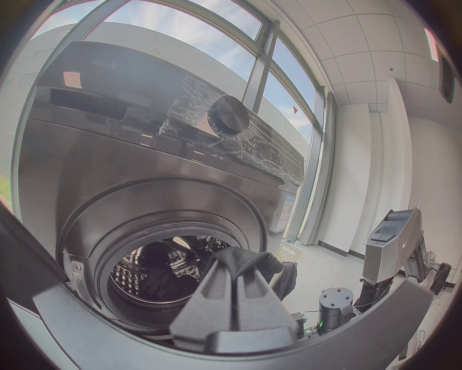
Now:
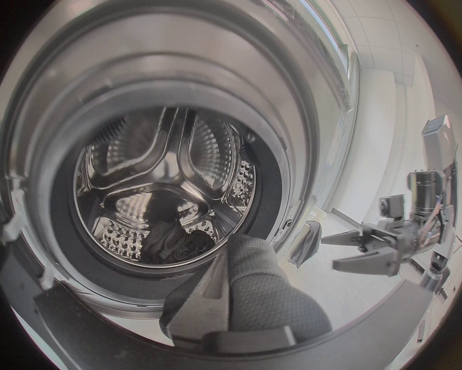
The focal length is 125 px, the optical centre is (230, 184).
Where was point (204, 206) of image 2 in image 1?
[191, 253]
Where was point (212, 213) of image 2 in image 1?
[198, 259]
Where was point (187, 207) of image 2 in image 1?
[176, 254]
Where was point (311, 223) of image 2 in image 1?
[286, 265]
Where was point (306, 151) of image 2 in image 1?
[256, 230]
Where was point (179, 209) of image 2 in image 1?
[169, 255]
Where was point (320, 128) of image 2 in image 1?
[265, 215]
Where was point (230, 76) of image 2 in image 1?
[200, 214]
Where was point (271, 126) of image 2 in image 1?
[225, 230]
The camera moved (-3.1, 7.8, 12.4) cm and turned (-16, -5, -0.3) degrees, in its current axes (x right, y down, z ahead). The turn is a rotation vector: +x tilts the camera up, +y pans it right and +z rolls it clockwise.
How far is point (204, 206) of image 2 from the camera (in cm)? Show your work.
In image 1: (191, 253)
Lens distortion: too large to triangulate
Depth by eye ≈ 48.4 cm
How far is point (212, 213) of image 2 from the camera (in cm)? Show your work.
In image 1: (198, 259)
Lens distortion: too large to triangulate
Depth by eye ≈ 50.0 cm
